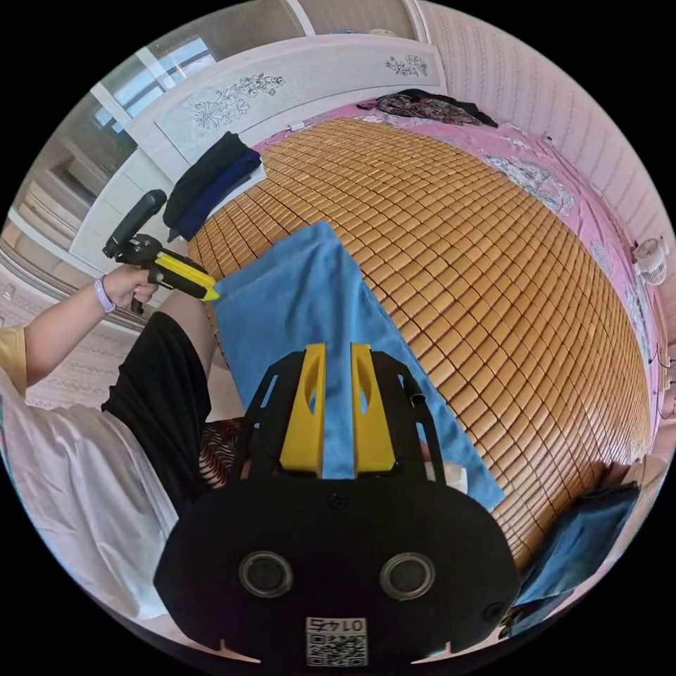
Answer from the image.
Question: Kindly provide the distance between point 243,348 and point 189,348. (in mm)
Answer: 163 mm

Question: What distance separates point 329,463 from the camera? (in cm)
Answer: 24.0 cm

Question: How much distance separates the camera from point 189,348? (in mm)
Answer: 349 mm

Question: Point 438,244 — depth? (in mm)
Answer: 308 mm

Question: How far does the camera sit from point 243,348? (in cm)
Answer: 30.9 cm

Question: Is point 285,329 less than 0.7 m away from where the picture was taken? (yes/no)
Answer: Yes

